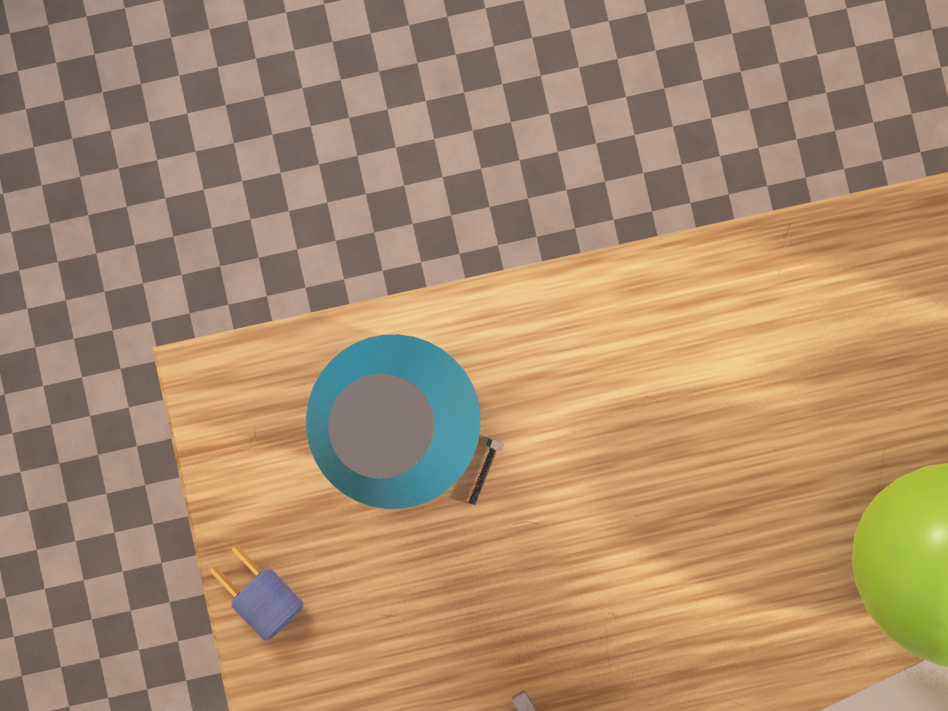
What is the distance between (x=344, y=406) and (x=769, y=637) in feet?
0.817

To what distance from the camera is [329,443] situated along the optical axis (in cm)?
34.4

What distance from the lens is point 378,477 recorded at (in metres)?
0.314

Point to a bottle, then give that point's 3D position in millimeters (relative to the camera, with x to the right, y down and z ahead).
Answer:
[393, 421], at (-23, 19, 314)

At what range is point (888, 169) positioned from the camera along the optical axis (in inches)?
53.47

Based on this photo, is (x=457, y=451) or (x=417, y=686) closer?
(x=457, y=451)

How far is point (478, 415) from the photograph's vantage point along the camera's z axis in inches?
14.21

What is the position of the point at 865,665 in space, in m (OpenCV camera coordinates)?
(0.167, 0.133, 0.468)

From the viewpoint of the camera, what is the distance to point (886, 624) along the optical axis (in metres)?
0.424

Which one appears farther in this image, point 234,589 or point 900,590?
point 234,589

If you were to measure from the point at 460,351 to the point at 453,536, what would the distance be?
80mm

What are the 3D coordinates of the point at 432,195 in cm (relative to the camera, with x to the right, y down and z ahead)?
(-5.1, -19.8, 135.8)

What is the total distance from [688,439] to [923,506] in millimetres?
99

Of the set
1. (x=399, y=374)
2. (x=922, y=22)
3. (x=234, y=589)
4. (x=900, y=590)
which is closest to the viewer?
(x=399, y=374)

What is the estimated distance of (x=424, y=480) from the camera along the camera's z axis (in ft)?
1.138

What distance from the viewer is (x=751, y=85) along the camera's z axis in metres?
1.362

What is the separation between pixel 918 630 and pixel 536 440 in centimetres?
16.6

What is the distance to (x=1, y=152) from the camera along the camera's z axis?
4.464 feet
